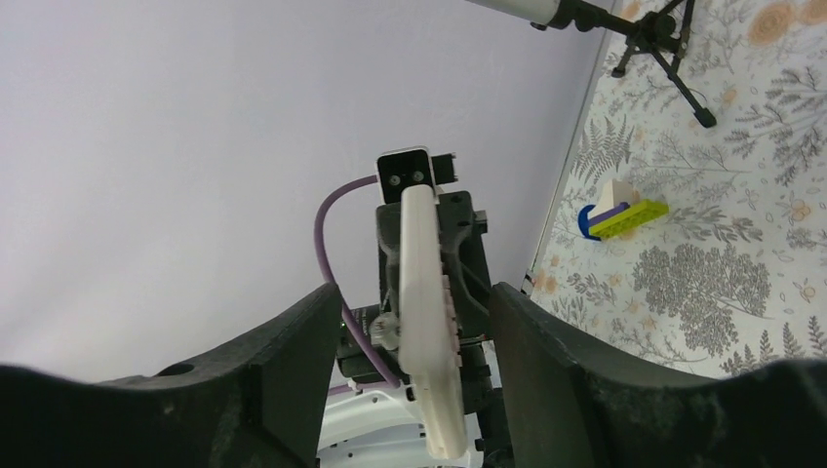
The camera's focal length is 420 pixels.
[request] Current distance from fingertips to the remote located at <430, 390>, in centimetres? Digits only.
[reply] 3.5
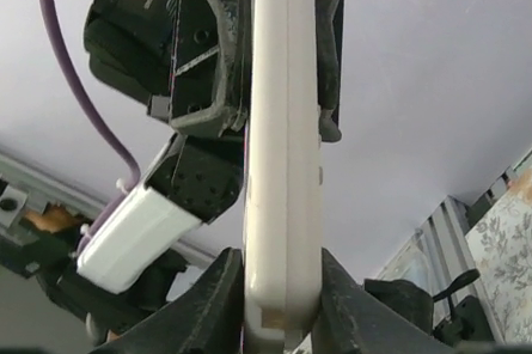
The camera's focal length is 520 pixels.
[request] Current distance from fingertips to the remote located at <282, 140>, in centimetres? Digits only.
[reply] 4.2
